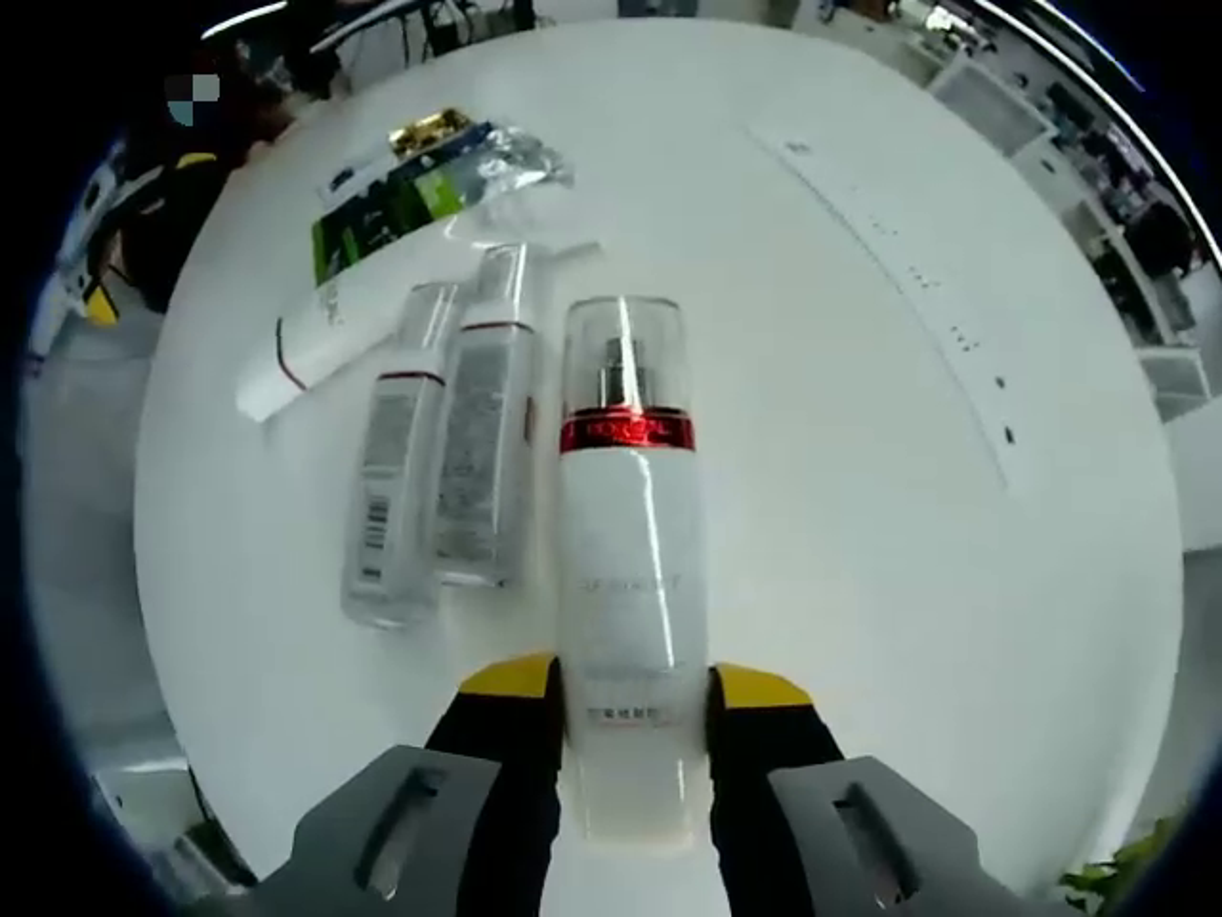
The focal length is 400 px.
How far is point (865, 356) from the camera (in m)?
0.156
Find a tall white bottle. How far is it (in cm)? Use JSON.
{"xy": [625, 574], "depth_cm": 9.4}
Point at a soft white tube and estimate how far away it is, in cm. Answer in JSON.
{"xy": [323, 342], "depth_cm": 12.5}
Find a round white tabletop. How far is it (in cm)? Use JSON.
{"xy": [919, 478], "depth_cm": 14.4}
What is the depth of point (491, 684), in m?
0.086
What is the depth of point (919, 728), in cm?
11.9
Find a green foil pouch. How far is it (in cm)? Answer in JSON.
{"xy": [392, 203], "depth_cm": 16.9}
